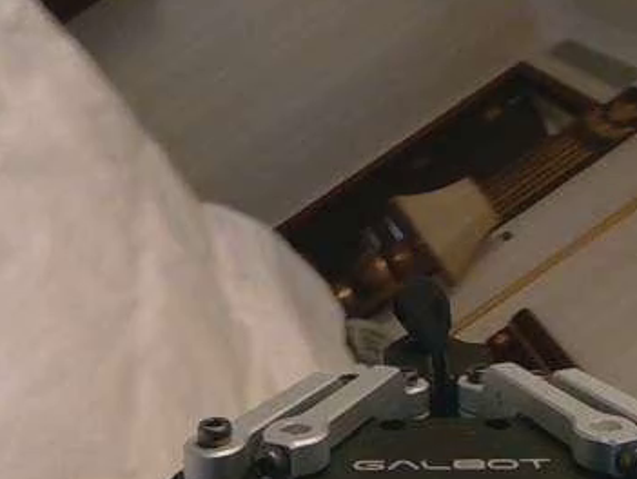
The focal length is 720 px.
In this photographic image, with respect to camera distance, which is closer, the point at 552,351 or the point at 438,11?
the point at 552,351

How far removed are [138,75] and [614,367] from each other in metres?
2.589

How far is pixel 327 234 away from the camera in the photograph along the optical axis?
12.845 ft

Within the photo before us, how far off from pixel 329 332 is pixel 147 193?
2.142 feet

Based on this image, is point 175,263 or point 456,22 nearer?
point 175,263

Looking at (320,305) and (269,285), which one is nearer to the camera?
(269,285)

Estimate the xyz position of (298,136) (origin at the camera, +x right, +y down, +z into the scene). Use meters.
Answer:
(-0.104, -0.562, 3.919)

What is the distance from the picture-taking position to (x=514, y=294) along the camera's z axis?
270.4 cm

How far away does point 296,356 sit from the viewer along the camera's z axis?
1.393 m

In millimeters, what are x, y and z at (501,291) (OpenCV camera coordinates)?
(712, 200, 2743)

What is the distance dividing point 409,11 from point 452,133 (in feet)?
2.351

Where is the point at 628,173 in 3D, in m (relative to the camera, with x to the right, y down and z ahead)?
(1.272, -0.270, 2.817)

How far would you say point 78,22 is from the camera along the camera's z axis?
134.51 inches

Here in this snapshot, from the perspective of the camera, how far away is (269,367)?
1.364 meters

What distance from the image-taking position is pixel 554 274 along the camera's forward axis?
104.49 inches

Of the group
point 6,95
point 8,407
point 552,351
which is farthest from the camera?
point 552,351

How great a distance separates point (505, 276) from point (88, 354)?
2.215m

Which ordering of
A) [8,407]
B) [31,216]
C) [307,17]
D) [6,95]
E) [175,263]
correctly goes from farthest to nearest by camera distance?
[307,17] → [175,263] → [6,95] → [31,216] → [8,407]

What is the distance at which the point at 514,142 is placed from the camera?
3732 mm

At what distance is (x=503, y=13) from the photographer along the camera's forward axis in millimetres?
3847

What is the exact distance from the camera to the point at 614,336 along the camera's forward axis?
2.310 meters

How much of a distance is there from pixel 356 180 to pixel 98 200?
2.947 m

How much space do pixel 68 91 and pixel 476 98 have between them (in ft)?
9.828
